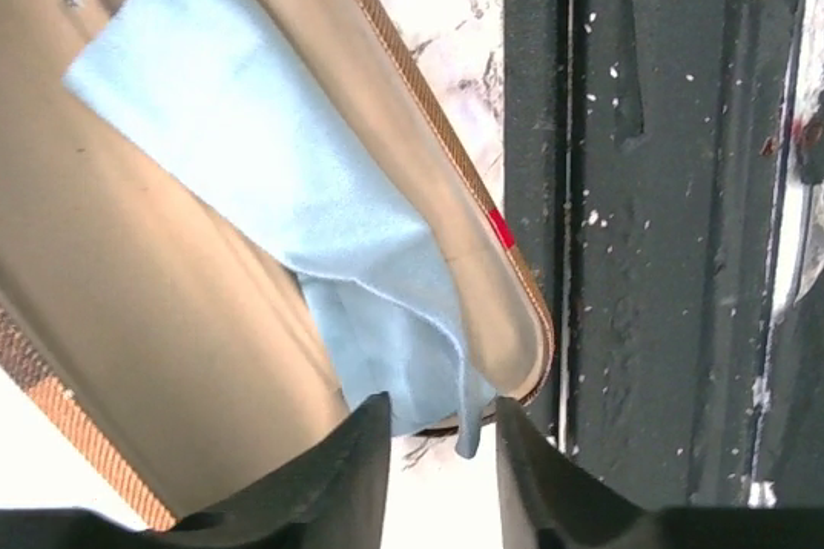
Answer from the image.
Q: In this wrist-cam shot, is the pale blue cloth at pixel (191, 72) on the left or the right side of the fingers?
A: left
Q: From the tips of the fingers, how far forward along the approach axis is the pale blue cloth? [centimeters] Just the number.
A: 5.0
